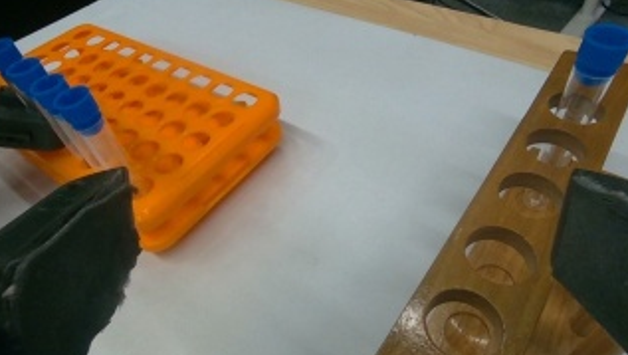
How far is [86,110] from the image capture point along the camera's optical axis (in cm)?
18.7

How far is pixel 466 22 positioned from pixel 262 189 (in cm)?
30.2

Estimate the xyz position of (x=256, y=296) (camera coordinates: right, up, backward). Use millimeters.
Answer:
(-32, -66, -241)

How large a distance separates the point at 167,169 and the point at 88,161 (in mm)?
44

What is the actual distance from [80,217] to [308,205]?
218mm

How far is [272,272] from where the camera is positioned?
0.820ft

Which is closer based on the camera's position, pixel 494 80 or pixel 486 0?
pixel 494 80

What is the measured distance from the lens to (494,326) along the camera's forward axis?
0.137m

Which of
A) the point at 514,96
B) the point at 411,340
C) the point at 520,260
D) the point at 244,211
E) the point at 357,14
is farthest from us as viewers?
the point at 357,14

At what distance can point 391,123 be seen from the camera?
1.063 ft

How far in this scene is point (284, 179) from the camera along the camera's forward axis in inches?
11.74

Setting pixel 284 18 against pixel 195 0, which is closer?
pixel 284 18

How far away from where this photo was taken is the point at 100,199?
7.1cm

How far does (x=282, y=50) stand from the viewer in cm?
41.1

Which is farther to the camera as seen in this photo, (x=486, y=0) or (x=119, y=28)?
(x=486, y=0)

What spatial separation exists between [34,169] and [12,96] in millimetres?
105

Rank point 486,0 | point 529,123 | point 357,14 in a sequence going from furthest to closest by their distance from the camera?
point 486,0 → point 357,14 → point 529,123

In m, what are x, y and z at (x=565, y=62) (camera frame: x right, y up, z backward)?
(0.126, 0.058, -0.216)

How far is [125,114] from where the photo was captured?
0.290 meters

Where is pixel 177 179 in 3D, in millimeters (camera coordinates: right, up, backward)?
(-77, -1, -240)

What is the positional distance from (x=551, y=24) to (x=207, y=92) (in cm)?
160.8

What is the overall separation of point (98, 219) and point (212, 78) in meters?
0.251

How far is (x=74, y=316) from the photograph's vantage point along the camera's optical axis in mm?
65
